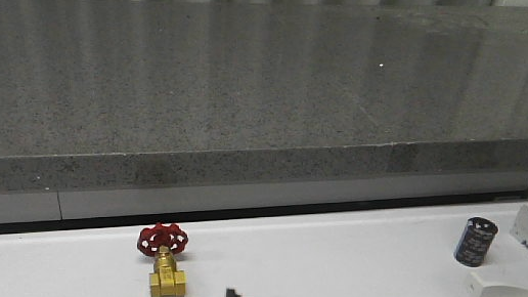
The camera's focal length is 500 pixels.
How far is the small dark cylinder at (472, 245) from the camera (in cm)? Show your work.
True span: about 5.2 cm
Edge pixels: (464, 264), (485, 219)
Span in pixels = sqrt((485 - 464)^2 + (264 - 219)^2) = 50 px
Depth = focal length * true span / span in pixels = 500 * 5.2 / 50 = 52.0 cm
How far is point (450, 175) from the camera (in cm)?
60.9
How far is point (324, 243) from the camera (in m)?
0.558
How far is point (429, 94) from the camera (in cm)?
66.0
